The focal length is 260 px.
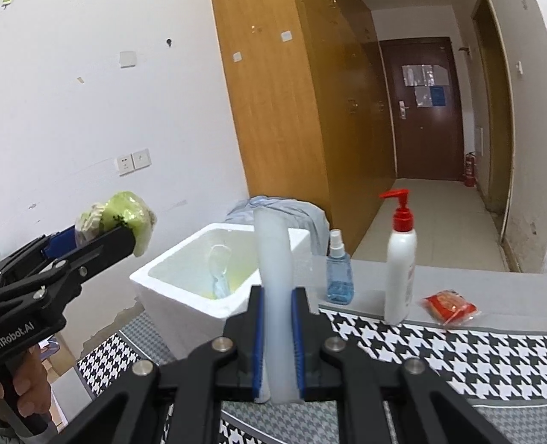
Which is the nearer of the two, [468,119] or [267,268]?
[267,268]

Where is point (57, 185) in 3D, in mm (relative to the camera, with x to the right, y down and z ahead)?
(-879, -151, 786)

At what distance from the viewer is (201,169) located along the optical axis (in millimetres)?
1425

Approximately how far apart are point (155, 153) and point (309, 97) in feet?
2.771

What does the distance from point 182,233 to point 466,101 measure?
3.625m

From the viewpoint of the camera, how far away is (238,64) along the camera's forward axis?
1398 mm

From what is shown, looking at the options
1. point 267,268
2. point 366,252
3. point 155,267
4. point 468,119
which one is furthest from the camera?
point 468,119

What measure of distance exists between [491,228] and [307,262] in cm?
238.7

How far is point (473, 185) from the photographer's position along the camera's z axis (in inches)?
105.42

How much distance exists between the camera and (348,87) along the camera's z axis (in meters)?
1.684

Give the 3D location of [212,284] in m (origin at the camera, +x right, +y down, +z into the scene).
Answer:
(-0.098, 0.100, 0.407)

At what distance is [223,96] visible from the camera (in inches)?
59.07

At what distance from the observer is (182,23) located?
1.145 m

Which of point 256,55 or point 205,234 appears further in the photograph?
point 256,55

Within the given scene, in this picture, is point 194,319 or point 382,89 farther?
point 382,89

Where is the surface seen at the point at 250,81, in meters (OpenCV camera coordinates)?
(-0.142, -0.848, 1.412)

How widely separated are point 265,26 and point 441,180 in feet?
10.172

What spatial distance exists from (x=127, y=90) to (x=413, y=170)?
3561mm

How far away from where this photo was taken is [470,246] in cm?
162.0

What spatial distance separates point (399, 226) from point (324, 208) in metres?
1.227

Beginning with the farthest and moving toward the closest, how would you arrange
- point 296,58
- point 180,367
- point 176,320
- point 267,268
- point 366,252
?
point 366,252
point 296,58
point 176,320
point 267,268
point 180,367

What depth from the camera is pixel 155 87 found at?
3.657 feet

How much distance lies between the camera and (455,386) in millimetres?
211
